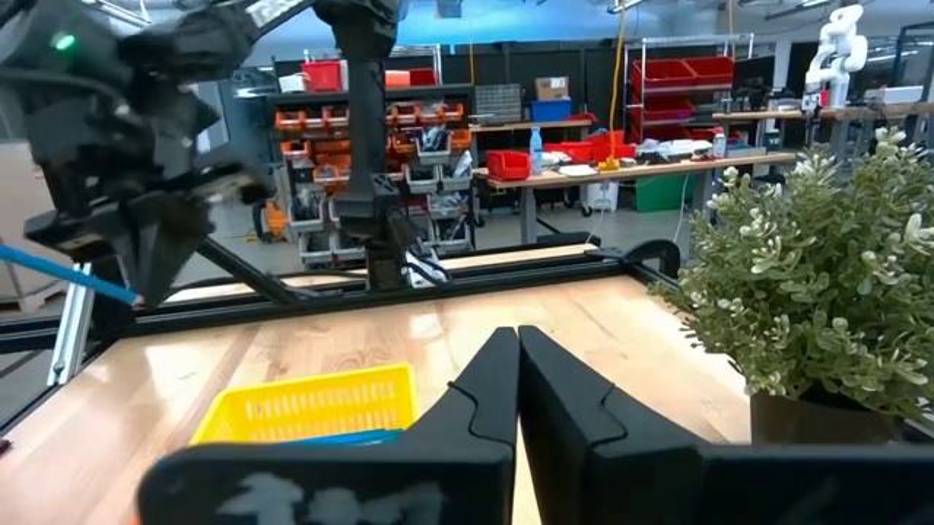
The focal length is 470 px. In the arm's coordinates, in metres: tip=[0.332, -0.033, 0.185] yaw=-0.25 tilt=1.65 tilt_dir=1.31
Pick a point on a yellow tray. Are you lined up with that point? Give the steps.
Yellow tray: pixel (361, 400)
Where the gripper would land if lowered straight down: below the image
Gap right in the image ≈ -0.111 m
Gap up in the image ≈ 0.239 m
Image right, in the arm's axes = (cos(yaw), sin(yaw)) = (cos(-0.25), sin(-0.25)) = (0.969, -0.247)
Image up, in the arm's axes = (-sin(yaw), cos(yaw)) = (0.247, 0.969)
Move = gap right · image right + gap up · image up = -0.111 · (0.969, -0.247) + 0.239 · (0.247, 0.969) = (-0.049, 0.259) m
Target = tip + move = (0.332, -0.033) + (-0.049, 0.259) = (0.283, 0.226) m
Length of the move = √((-0.049)² + 0.259²) = 0.264 m
Lined up (within 0.02 m)? 0.264 ≥ 0.02, so no
